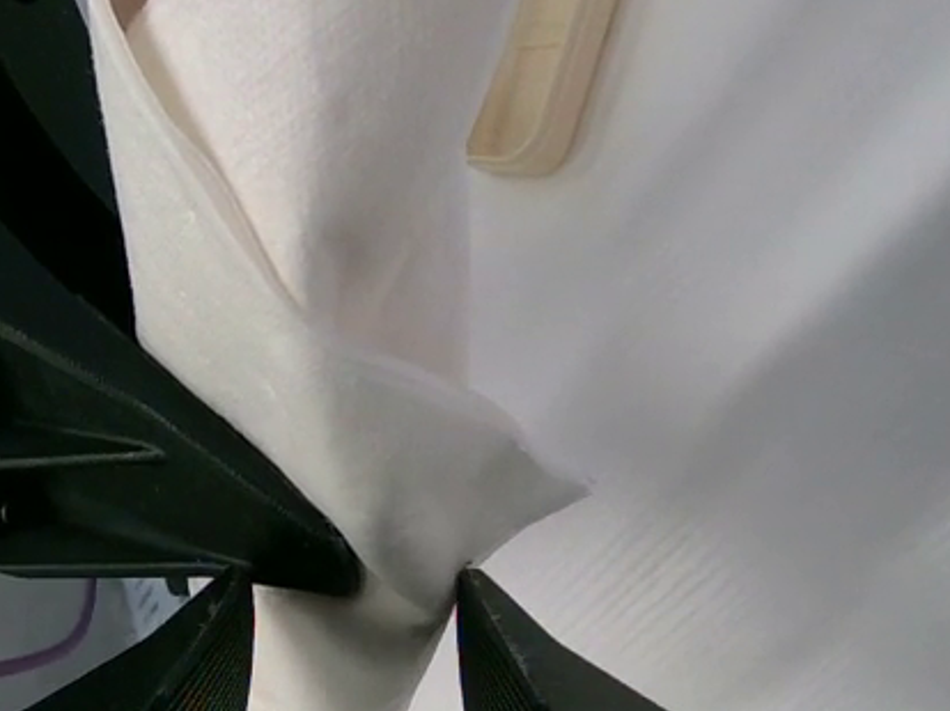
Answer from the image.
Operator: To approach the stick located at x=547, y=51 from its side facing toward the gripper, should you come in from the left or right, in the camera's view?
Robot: Left.
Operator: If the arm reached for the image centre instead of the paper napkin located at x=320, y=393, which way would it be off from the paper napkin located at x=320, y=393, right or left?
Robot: Right.
